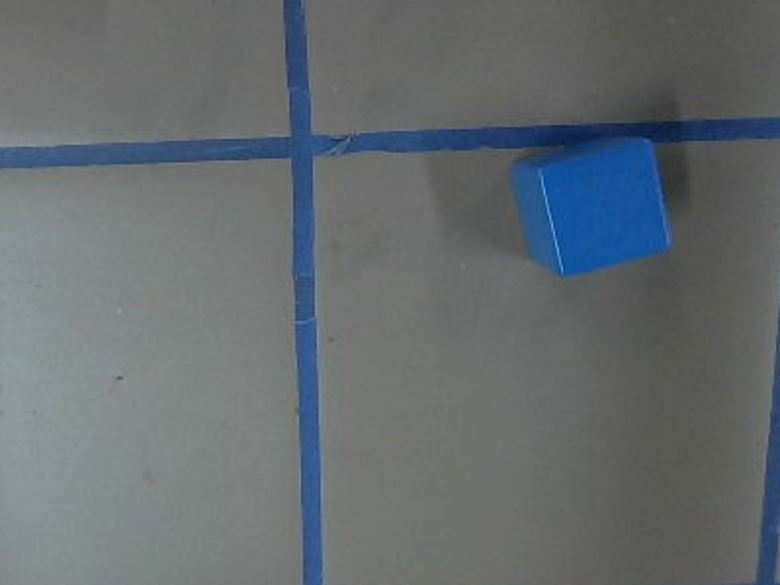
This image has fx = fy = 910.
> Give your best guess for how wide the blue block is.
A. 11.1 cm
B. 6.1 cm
B.
